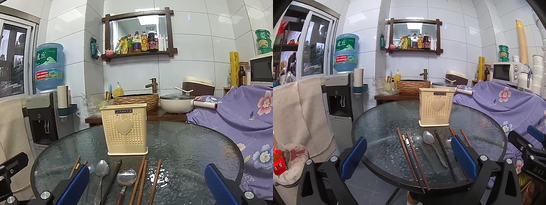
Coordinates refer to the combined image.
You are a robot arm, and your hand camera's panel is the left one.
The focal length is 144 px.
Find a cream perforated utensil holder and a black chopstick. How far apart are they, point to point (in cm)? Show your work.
Cream perforated utensil holder: pixel (126, 131), depth ≈ 43.6 cm
Black chopstick: pixel (108, 189), depth ≈ 28.8 cm
Difference across the image ≈ 12.5 cm
Depth difference = 43.6 - 28.8 = 14.8 cm
Straight-line distance = √(difference across the image² + depth difference²) = √(12.5² + 14.8²) = 19.4 cm
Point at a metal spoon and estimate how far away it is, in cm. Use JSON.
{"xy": [100, 180], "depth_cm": 31.9}
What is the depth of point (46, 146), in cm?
95.4
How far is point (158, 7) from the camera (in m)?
1.194
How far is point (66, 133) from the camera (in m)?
1.074
